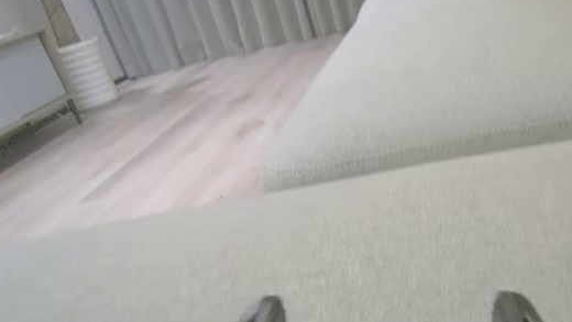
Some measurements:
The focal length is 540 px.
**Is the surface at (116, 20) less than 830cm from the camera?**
Yep.

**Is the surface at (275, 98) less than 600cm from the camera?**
Yep.

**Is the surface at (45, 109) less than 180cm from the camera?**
Nope.

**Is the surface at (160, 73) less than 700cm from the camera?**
Yep.

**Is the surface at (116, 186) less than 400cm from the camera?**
Yep.

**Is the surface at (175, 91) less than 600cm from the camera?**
Yep.

